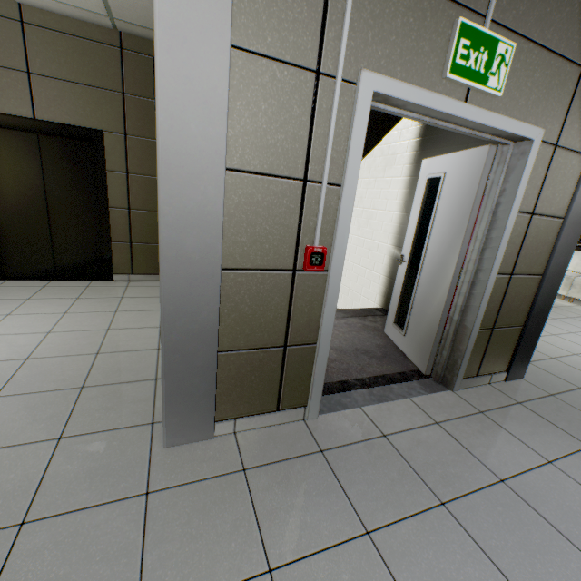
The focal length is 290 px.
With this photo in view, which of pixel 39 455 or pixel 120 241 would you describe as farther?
pixel 120 241

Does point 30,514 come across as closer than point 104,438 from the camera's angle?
Yes

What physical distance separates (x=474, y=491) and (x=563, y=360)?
9.71 feet

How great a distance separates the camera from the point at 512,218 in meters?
2.22

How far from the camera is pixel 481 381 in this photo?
2.80 m

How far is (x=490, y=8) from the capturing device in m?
1.63

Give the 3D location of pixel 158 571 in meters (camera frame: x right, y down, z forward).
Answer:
(-0.54, 1.15, 1.19)

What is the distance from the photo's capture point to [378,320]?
164 inches

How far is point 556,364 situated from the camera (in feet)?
11.3

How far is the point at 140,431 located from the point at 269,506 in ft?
3.09

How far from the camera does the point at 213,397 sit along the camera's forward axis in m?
1.76

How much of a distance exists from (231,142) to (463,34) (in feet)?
4.72

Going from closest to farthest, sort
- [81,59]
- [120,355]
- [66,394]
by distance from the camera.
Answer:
[66,394]
[120,355]
[81,59]

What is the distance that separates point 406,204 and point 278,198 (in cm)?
330

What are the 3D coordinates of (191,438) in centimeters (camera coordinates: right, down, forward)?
(-61, 91, 179)

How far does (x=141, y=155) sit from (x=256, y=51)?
3.59 metres

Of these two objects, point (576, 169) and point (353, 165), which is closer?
point (353, 165)

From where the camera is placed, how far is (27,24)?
338 centimetres

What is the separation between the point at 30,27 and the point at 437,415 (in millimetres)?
5955

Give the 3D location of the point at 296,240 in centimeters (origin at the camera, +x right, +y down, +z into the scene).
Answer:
(3, -29, 166)

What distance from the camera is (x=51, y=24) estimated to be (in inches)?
136

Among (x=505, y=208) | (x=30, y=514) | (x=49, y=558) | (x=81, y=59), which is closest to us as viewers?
(x=49, y=558)

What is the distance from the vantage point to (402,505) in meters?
1.57
